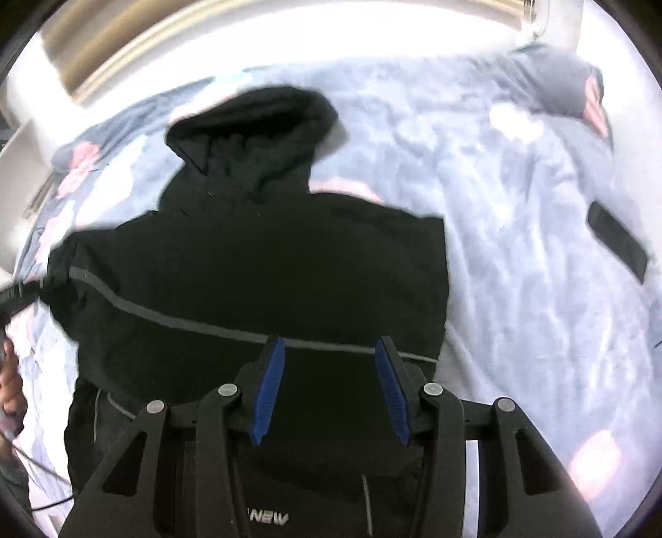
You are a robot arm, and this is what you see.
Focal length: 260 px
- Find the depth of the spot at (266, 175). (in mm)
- around 296 mm
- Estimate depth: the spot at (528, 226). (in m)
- around 0.246 m
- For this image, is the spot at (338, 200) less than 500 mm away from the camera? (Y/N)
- Y
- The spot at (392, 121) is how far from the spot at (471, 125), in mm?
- around 141 mm
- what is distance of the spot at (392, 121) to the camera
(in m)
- around 0.347 m
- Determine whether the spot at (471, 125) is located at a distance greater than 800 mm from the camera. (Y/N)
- N
